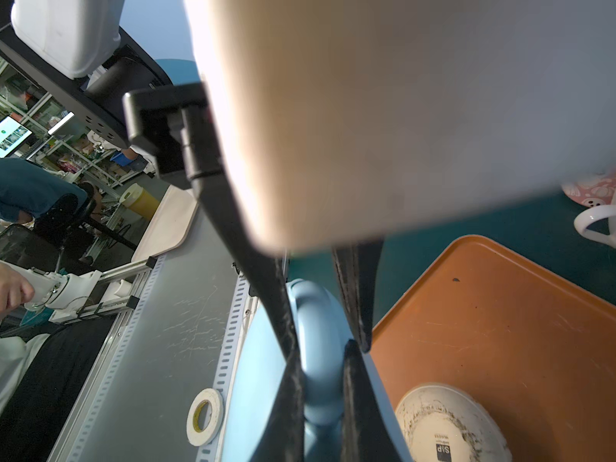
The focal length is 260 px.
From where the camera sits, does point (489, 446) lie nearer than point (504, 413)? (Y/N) Y.
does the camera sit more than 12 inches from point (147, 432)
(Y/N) Y.
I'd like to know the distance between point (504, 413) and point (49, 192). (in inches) 110.7 inches.
